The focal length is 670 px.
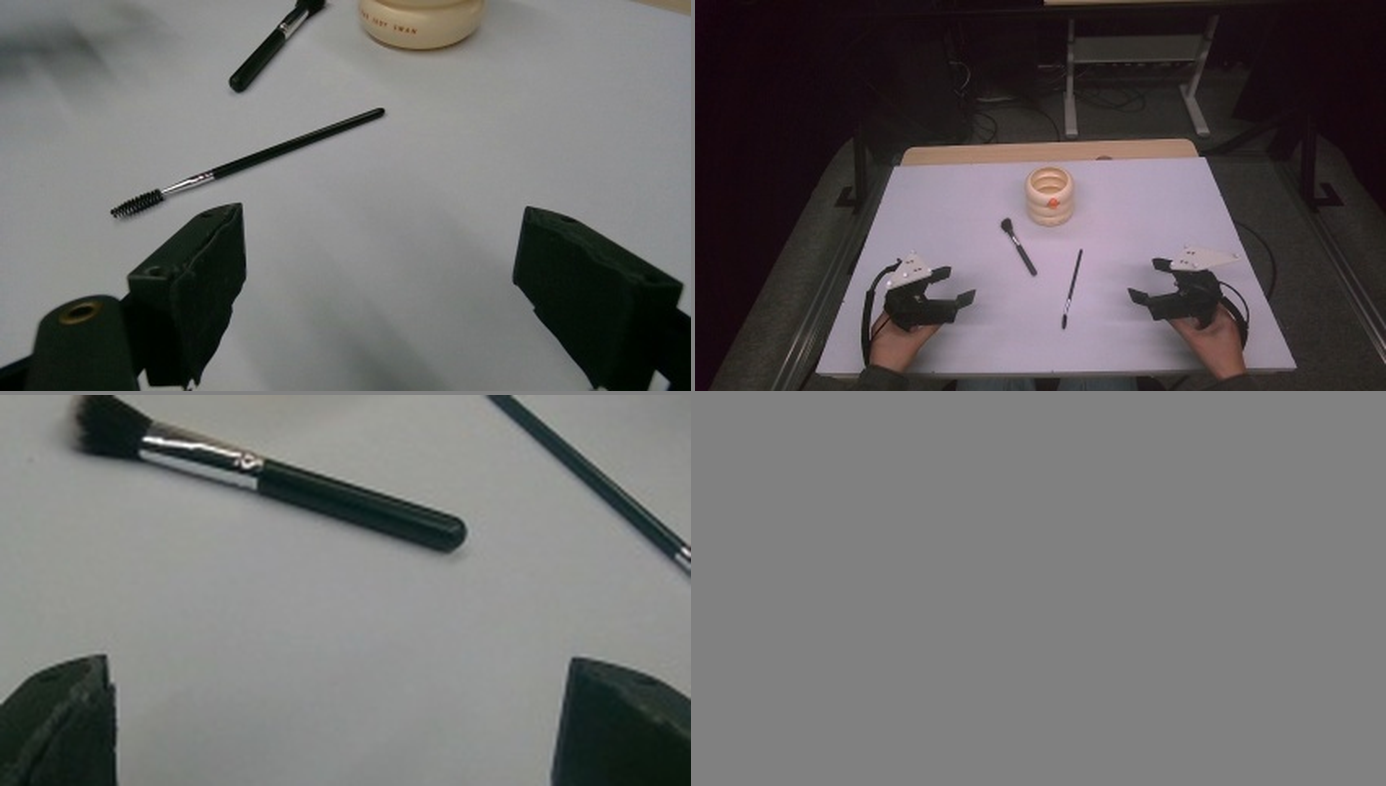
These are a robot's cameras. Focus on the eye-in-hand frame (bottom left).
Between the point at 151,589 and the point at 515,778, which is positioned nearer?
the point at 515,778

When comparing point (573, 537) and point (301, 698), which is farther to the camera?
point (573, 537)

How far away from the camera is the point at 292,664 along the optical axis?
0.641 feet

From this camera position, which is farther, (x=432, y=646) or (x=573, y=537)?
(x=573, y=537)

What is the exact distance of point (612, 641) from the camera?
22.5 centimetres

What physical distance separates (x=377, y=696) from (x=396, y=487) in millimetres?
98

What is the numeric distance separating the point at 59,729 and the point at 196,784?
96 mm

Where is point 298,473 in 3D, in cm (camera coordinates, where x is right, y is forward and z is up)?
(-1.8, 24.4, 4.2)

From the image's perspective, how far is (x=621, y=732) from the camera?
0.089 meters

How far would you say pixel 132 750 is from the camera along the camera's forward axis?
0.167 m

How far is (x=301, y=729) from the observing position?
0.181 metres

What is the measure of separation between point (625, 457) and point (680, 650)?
0.106 m

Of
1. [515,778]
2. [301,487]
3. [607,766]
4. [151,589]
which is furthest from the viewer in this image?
[301,487]

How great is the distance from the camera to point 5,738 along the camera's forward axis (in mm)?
69

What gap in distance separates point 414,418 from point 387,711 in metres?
0.152

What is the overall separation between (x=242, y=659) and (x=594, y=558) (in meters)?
0.137

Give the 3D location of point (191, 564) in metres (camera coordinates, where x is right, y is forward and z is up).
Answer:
(-0.051, 0.217, 0.008)

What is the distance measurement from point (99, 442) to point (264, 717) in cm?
13.0

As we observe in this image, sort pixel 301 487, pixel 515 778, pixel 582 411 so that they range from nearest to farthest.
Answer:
pixel 515 778
pixel 301 487
pixel 582 411

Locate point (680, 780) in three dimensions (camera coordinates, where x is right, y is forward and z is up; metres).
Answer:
(0.039, 0.079, -0.022)

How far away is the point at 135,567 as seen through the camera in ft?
0.693

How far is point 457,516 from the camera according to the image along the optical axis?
0.840ft

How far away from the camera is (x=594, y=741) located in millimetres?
94
